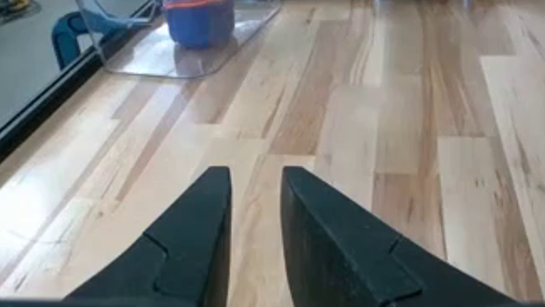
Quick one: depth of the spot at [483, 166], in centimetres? 39.3 centimetres
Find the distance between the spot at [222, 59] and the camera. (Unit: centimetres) 58.9 centimetres
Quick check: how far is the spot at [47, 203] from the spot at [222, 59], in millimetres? 259 millimetres
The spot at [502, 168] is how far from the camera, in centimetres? 38.9 centimetres
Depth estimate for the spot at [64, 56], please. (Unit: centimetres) 67.0 centimetres
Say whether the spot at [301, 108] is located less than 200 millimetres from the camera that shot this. no
